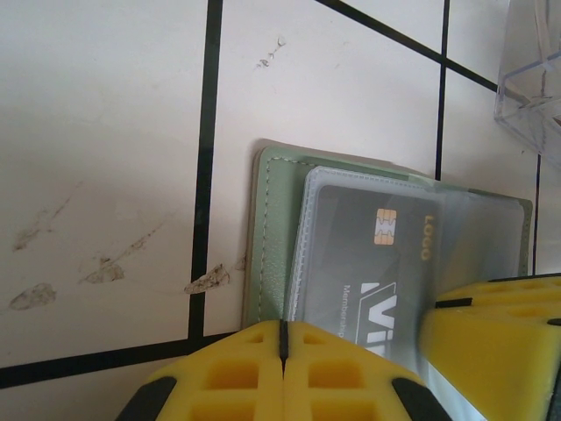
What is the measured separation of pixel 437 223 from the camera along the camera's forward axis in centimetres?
12.9

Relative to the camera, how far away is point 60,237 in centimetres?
6.8

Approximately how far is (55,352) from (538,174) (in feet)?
0.774

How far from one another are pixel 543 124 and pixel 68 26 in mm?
223

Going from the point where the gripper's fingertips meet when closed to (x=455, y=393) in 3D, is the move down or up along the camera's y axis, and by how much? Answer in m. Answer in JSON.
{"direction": "down", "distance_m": 0.037}

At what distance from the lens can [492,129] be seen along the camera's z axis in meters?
0.164

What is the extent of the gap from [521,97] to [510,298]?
0.118 metres

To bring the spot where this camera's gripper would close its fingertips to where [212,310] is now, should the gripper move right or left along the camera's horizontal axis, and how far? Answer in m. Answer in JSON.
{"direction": "left", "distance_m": 0.018}

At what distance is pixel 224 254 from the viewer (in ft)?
0.291

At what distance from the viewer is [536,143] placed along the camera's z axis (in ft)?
0.614

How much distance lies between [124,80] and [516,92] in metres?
0.187

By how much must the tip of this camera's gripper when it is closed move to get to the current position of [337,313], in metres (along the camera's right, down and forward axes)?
(0.016, -0.004, 0.009)

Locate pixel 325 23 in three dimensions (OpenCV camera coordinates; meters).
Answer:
(0.014, -0.058, 0.105)

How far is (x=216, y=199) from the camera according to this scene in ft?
0.285

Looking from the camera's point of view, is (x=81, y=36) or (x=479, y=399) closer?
(x=81, y=36)

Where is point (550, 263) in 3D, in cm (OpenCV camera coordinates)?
(16.4, 3.1, 20.8)

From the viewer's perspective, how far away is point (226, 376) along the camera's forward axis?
7.2 centimetres

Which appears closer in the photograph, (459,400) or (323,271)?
(323,271)

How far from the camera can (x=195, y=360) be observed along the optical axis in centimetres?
7.0

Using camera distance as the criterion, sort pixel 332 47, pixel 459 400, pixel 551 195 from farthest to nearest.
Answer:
pixel 551 195
pixel 459 400
pixel 332 47

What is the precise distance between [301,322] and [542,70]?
20.2 centimetres

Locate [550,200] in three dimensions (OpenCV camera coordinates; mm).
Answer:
(162, -7, 205)

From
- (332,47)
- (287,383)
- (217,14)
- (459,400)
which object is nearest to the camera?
(287,383)

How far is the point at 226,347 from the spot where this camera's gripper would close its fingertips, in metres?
0.023

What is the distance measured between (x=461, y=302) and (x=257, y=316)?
2.98 inches

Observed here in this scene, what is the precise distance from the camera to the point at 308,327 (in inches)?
3.38

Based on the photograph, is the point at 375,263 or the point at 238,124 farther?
the point at 375,263
